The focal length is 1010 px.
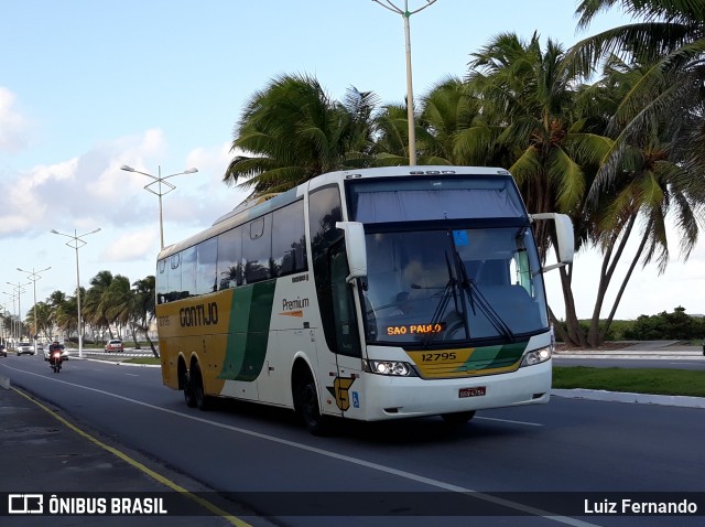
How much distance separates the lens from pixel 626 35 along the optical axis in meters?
25.5

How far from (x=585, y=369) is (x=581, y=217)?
1794 centimetres

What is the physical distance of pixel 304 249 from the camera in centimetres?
1466

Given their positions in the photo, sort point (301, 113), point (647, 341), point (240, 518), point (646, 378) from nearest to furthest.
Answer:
point (240, 518), point (646, 378), point (301, 113), point (647, 341)

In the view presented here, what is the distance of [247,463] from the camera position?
1244cm

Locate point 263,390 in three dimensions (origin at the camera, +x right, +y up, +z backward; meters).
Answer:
(-1.49, -2.14, -17.05)

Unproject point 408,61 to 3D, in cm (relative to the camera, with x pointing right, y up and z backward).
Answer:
(139, 507, -2541)

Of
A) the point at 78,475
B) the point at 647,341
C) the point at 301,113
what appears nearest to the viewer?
the point at 78,475

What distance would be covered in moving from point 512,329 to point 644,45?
15312 mm

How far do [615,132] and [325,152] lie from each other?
38.0ft

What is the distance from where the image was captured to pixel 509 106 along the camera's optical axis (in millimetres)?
38875

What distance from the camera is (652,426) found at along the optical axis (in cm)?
1401

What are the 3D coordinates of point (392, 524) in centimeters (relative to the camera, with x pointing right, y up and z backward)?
(32, -208, -809)

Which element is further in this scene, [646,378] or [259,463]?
[646,378]

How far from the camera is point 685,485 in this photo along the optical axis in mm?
9195

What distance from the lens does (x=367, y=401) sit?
12.5 metres

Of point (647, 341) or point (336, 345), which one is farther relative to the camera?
point (647, 341)

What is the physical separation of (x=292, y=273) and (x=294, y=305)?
48 cm

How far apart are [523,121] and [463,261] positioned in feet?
83.7

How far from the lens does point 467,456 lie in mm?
11812

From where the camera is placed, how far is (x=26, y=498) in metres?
9.93

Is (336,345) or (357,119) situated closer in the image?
(336,345)

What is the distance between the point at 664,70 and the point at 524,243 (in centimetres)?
1343
